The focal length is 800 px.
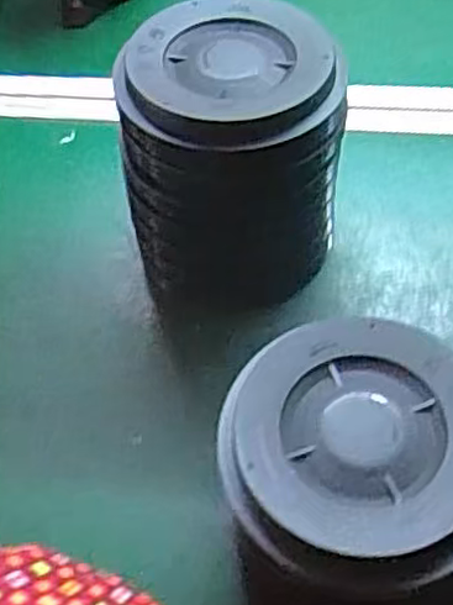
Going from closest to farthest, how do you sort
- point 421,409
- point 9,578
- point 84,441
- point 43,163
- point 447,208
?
point 9,578 → point 421,409 → point 84,441 → point 447,208 → point 43,163

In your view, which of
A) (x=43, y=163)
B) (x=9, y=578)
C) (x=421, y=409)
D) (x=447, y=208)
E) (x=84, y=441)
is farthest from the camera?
(x=43, y=163)

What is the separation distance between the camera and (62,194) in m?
0.56

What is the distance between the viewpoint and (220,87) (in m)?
0.39

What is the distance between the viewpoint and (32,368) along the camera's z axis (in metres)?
0.48

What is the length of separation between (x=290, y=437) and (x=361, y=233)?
195 millimetres

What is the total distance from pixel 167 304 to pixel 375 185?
0.16m

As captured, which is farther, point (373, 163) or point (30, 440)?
point (373, 163)

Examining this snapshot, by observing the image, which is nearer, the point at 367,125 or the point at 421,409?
the point at 421,409

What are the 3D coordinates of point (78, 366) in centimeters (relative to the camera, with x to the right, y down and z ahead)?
(-8.6, 3.6, 47.6)

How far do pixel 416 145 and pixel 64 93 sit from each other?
0.27 meters

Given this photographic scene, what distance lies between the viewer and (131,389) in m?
0.47

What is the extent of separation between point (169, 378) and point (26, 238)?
5.84 inches

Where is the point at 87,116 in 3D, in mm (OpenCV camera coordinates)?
(-106, -141, 596)

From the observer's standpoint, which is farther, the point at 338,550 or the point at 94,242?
the point at 94,242

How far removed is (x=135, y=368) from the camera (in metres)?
0.47

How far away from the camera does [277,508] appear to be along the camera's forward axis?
13.06 inches

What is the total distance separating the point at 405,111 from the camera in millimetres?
558

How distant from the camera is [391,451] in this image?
0.34 metres

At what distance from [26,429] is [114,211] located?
0.16 metres

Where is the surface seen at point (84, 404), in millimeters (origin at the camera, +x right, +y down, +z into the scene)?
(-79, 56, 463)

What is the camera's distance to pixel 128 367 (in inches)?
18.73
